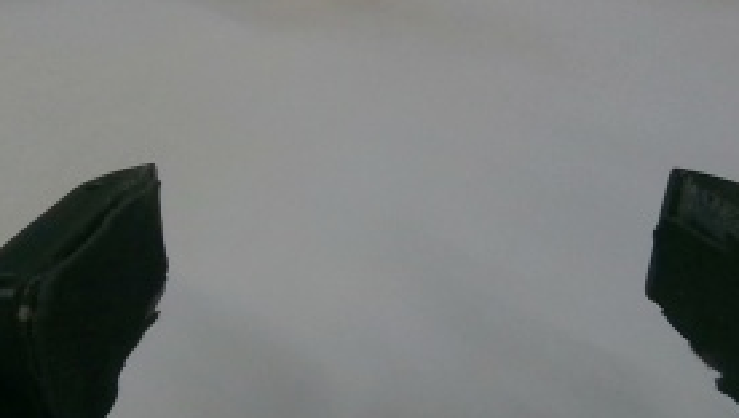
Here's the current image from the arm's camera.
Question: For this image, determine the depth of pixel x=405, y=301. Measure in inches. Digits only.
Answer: 7.3

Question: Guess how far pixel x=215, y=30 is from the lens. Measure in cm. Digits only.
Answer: 30.7

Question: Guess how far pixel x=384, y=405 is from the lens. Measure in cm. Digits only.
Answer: 16.2

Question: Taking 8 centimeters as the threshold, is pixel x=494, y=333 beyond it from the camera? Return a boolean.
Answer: True

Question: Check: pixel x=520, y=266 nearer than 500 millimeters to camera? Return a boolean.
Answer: True

